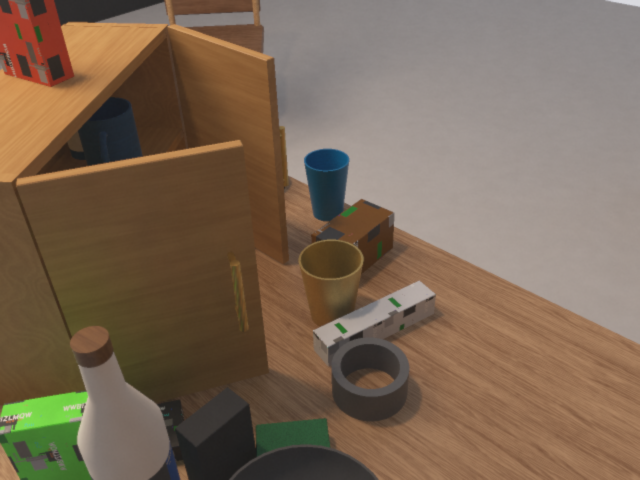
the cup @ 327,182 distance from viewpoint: 109.0 cm.
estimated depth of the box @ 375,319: 88.8 cm.
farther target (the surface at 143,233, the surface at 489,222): The surface at 489,222.
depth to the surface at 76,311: 70.7 cm.
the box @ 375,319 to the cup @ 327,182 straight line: 29.8 cm.
